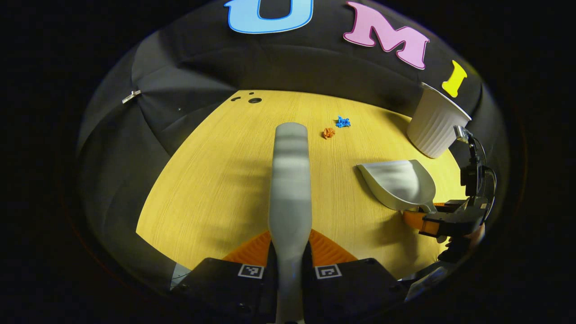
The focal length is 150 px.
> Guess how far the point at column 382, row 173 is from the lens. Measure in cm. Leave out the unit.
29.4
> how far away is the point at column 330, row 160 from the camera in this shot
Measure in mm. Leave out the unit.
331
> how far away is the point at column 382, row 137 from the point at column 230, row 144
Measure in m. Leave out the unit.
0.478
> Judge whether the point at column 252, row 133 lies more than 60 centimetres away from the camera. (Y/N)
N
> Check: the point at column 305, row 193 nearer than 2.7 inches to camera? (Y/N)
N
